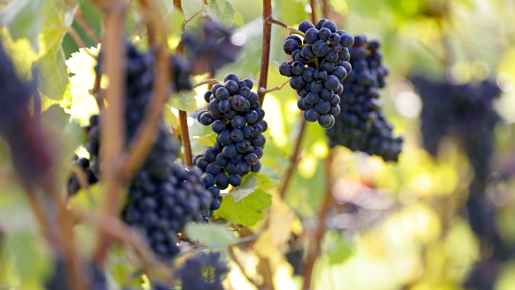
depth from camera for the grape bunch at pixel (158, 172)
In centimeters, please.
The camera is 30.6 cm from the grape bunch at pixel (158, 172).

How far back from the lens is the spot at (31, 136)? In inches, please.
That's 9.6 in.

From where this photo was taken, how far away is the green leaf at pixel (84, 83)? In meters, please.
0.442 m or so.

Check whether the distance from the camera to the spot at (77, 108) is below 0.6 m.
yep

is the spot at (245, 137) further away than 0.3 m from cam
yep

